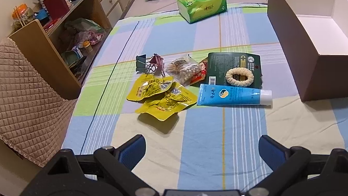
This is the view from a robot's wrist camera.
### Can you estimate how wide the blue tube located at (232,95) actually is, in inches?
1.4 inches

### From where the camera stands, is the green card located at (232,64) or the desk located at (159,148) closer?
the desk

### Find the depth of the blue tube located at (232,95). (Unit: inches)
13.9 inches

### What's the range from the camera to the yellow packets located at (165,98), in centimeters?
36.4 centimeters

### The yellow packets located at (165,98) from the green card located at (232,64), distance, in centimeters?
15.0 centimeters

